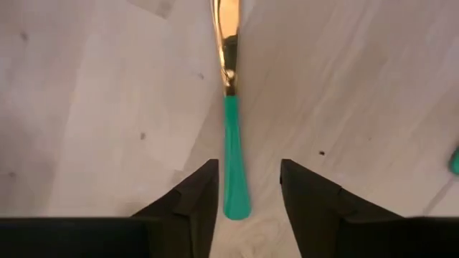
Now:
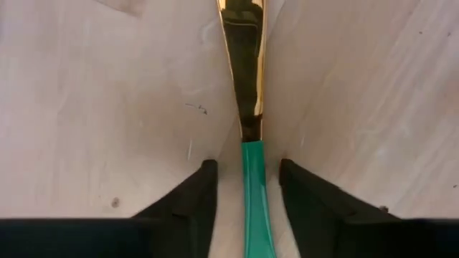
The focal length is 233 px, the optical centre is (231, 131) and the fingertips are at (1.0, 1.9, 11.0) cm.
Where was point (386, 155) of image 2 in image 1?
[321, 115]
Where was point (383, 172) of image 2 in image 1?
[318, 127]
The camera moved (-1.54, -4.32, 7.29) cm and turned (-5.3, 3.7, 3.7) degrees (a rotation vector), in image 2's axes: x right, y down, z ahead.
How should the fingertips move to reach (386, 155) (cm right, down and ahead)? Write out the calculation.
In image 1: (321, 115)
Lens distortion: small
Corrected for the turn = (321, 115) rotated by (5.3, -3.7, -3.7) degrees = (303, 88)
Disparity in x = 303 - 386 = -83 px
Pixels from centre = 303 - 231 = 72 px
Depth = (focal length * move right - pixels from centre * move ahead) / disparity = (233 * (-1.54) - 72 * 7.29) / (-83) = (-358.82 - 524.88) / (-83) = -883.7 / (-83) = 10.6 cm
Right of the camera = (x - centre x) * depth / focal length = (386 - 231) * 10.6 / 233 = 7.1 cm
Down from the camera = (y - centre y) * depth / focal length = (155 - 131) * 10.6 / 233 = 1.1 cm
Offset = (right, down, depth) - fingertips = (7.1, 1.1, 10.6) - (1.0, 1.9, 11.0) = (6.1, -0.8, -0.4) cm
Between the fingers? no
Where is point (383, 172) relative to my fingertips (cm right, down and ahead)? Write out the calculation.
In image 1: (318, 127)
Lens distortion: small
Corrected for the turn = (318, 127) rotated by (5.3, -3.7, -3.7) degrees = (301, 101)
Disparity in x = 301 - 383 = -82 px
Pixels from centre = 301 - 231 = 70 px
Depth = (focal length * move right - pixels from centre * move ahead) / disparity = (233 * (-1.54) - 70 * 7.29) / (-82) = (-358.82 - 510.3) / (-82) = -869.12 / (-82) = 10.6 cm
Right of the camera = (x - centre x) * depth / focal length = (383 - 231) * 10.6 / 233 = 6.9 cm
Down from the camera = (y - centre y) * depth / focal length = (172 - 131) * 10.6 / 233 = 1.9 cm
Offset = (right, down, depth) - fingertips = (6.9, 1.9, 10.6) - (1.0, 1.9, 11.0) = (5.9, 0.0, -0.4) cm
Between the fingers? no
